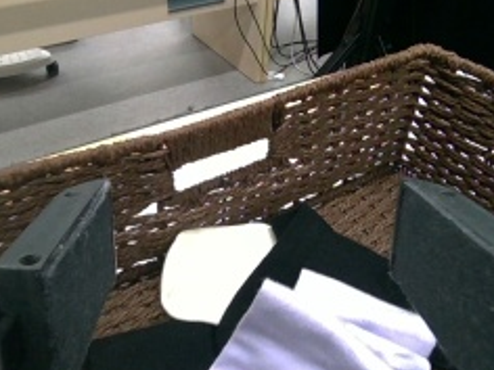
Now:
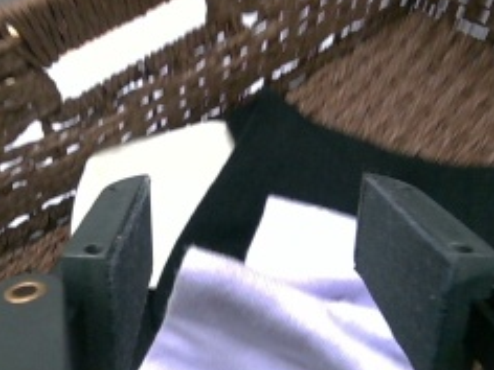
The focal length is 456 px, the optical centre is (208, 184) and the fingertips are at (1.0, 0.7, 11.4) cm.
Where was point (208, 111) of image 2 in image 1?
[254, 217]
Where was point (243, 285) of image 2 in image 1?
[297, 309]
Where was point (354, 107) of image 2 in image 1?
[355, 228]
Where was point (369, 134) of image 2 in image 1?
[365, 246]
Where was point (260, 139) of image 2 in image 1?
[298, 234]
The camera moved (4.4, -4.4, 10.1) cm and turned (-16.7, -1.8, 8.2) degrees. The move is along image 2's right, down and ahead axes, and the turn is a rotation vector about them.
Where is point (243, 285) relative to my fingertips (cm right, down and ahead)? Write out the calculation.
In image 1: (297, 309)
Lens distortion: small
With the camera's turn undone = (297, 309) rotated by (16.7, 1.8, -8.2) degrees = (316, 159)
Shift in y = 159 − 285 = -126 px
Pixels from centre = 159 − 184 = -25 px
Depth = (focal length × move down − pixels from centre × move ahead) ÷ shift = (456 × (-4.4) − (-25) × 10.1) ÷ (-126) = (-2006.4 − (-252.5)) ÷ (-126) = -1753.9 ÷ (-126) = 13.9 cm
Right of the camera = (x − centre x) × depth ÷ focal length = (243 − 208) × 13.9 ÷ 456 = 1.1 cm
Down from the camera = (y − centre y) × depth ÷ focal length = (285 − 184) × 13.9 ÷ 456 = 3.1 cm
Offset = (right, down, depth) − fingertips = (1.1, 3.1, 13.9) − (1.0, 0.7, 11.4) = (0.1, 2.4, 2.5) cm
If I closed now, would that point be between the fingertips? no
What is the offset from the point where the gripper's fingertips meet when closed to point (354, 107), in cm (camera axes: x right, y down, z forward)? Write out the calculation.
In image 1: (355, 228)
Lens distortion: small
With the camera's turn undone = (355, 228) rotated by (16.7, 1.8, -8.2) degrees = (370, 71)
Shift in y = 71 − 107 = -36 px
Pixels from centre = 71 − 184 = -113 px
Depth = (focal length × move down − pixels from centre × move ahead) ÷ shift = (456 × (-4.4) − (-113) × 10.1) ÷ (-36) = (-2006.4 − (-1141.3)) ÷ (-36) = -865.1 ÷ (-36) = 24.0 cm
Right of the camera = (x − centre x) × depth ÷ focal length = (354 − 208) × 24.0 ÷ 456 = 7.7 cm
Down from the camera = (y − centre y) × depth ÷ focal length = (107 − 184) × 24.0 ÷ 456 = -4.1 cm
Offset = (right, down, depth) − fingertips = (7.7, -4.1, 24.0) − (1.0, 0.7, 11.4) = (6.7, -4.8, 12.6) cm
If I closed now, would that point be between the fingertips? no
